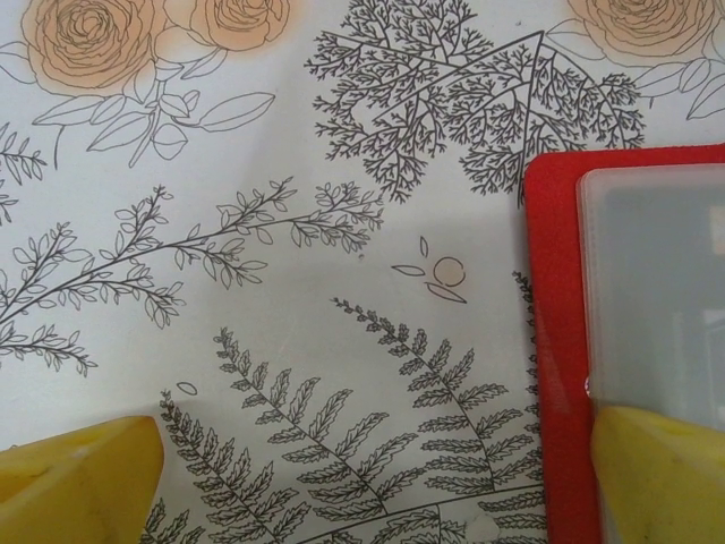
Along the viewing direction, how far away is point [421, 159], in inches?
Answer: about 4 in
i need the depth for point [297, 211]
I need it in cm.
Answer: about 11 cm
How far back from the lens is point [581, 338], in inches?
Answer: about 4 in
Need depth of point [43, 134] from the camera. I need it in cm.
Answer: about 12 cm
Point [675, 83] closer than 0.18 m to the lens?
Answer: yes
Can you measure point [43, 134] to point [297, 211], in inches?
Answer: about 3 in
